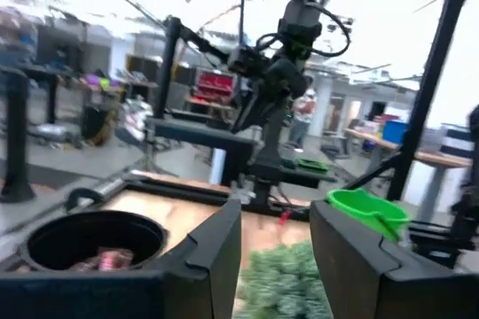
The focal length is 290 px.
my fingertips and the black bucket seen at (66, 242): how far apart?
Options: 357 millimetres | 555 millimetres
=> 357 millimetres
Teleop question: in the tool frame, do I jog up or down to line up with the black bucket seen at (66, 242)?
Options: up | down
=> down
